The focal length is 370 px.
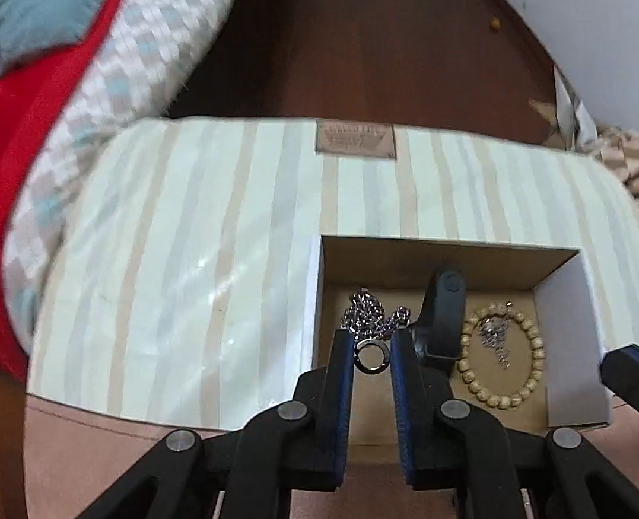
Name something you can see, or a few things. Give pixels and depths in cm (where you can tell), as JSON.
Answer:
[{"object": "wooden bead bracelet", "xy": [503, 358]}, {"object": "black wristband", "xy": [444, 311], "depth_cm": 20.3}, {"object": "dark metal ring", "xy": [371, 355]}, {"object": "open cardboard box", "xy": [574, 317], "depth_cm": 20.1}, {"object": "silver chain", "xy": [366, 314]}, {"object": "striped cushion", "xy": [188, 268], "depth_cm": 27.3}]

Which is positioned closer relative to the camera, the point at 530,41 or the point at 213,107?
the point at 213,107

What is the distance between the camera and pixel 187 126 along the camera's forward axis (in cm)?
33.7

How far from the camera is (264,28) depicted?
3.937 feet

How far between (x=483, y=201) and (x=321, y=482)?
0.293m

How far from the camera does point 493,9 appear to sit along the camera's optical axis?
135.8 cm

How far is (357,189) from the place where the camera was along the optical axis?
303 millimetres

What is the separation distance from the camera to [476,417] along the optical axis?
6.7 centimetres

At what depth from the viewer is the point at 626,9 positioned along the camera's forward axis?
1.914 feet

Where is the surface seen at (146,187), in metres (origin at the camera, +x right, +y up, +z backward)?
(-0.162, 0.064, -0.306)

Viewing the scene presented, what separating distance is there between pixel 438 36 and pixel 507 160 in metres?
1.212

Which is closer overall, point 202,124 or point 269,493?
point 269,493

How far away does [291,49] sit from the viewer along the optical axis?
1128mm

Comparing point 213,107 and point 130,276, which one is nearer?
point 130,276

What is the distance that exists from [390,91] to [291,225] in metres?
0.922

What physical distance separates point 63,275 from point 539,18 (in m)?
1.706

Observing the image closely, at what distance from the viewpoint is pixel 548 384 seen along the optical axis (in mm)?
224

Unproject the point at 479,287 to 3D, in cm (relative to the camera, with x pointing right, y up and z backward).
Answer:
(12.0, -2.3, -25.6)
